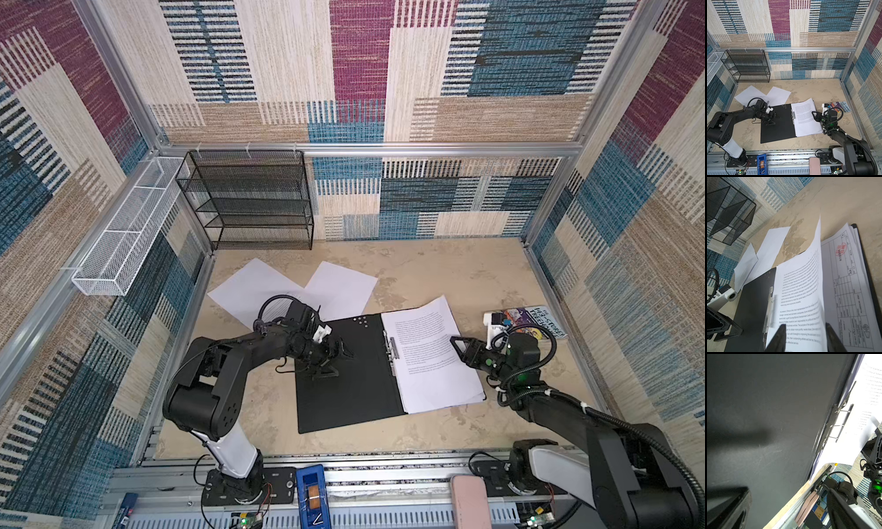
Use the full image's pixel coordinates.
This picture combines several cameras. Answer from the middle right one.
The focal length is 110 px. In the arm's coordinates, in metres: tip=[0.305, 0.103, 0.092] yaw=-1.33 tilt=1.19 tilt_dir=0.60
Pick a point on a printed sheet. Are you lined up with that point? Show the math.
Printed sheet: at (802, 291)
Where the gripper would land if lowered vertically: (841, 335)
Error right in the picture ≈ -0.065 m
Error up in the picture ≈ 0.077 m
Picture right, in the arm's axes = (cos(yaw), sin(yaw)) = (cos(-1.33), sin(-1.33)) = (0.238, -0.971)
Picture up, in the arm's axes = (-sin(yaw), cos(yaw)) = (0.971, 0.238)
Move = error right × picture right + error up × picture up = -0.065 × (0.238, -0.971) + 0.077 × (0.971, 0.238) = (0.059, 0.081) m
Target = tip + move = (0.305, 0.103) + (0.059, 0.081) = (0.364, 0.184) m
Distance to move = √(0.059² + 0.081²) = 0.100 m
Lined up (within 0.02 m)? 0.100 ≥ 0.02, so no
